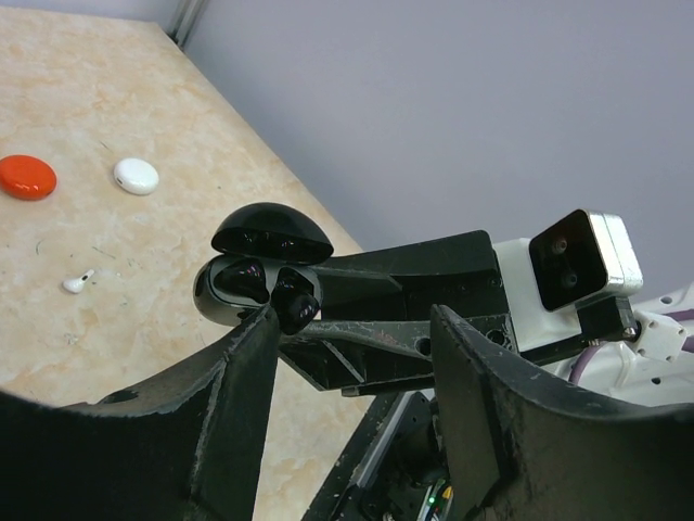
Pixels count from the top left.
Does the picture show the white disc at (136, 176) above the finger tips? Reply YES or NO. YES
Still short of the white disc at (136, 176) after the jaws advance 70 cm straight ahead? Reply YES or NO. NO
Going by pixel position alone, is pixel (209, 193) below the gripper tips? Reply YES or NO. NO
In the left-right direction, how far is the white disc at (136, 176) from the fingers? 10 in to the left
